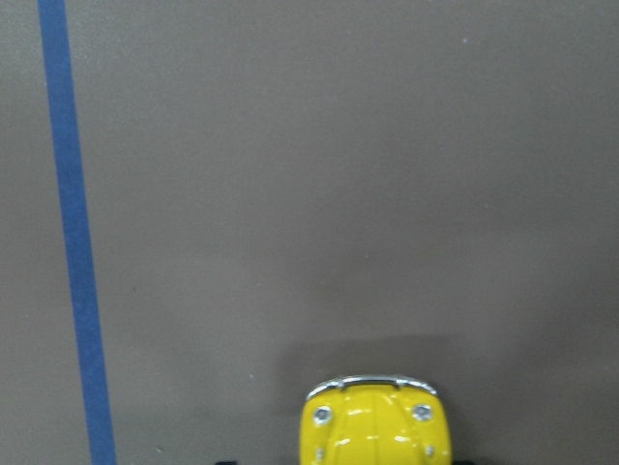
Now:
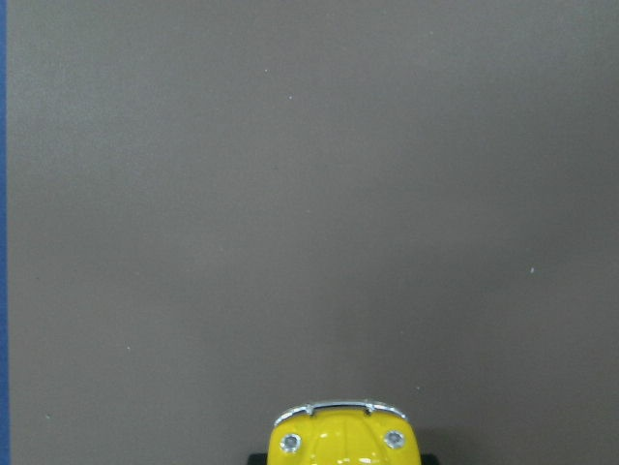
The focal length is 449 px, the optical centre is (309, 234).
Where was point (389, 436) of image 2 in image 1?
moved
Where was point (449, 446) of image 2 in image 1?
out of view
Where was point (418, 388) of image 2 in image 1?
[615, 432]
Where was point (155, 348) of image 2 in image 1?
[281, 373]
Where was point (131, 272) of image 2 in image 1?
[247, 281]
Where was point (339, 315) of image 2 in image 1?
[519, 341]
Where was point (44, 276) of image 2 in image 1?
[139, 284]
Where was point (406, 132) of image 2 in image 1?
out of view
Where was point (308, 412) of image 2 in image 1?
moved
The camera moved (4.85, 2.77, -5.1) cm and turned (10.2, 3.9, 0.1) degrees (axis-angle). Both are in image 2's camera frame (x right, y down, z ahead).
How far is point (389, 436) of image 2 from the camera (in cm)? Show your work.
Match in image 1: it moved, so can't triangulate
Depth by eye ≈ 13.7 cm
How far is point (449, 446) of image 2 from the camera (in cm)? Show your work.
Match in image 1: out of view, so can't triangulate
Depth by eye ≈ 19.6 cm
